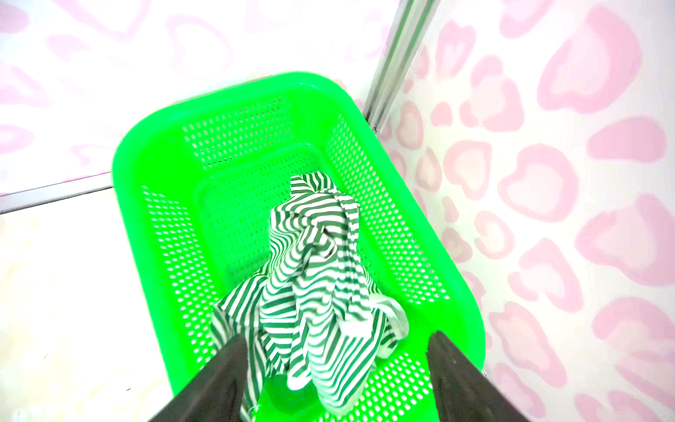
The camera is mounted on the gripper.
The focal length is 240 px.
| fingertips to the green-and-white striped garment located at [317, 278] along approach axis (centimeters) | 10.0 |
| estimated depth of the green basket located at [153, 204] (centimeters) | 24.0 |
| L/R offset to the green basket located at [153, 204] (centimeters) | left: 18.2 |
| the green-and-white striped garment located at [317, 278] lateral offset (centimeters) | left: 1.4 |
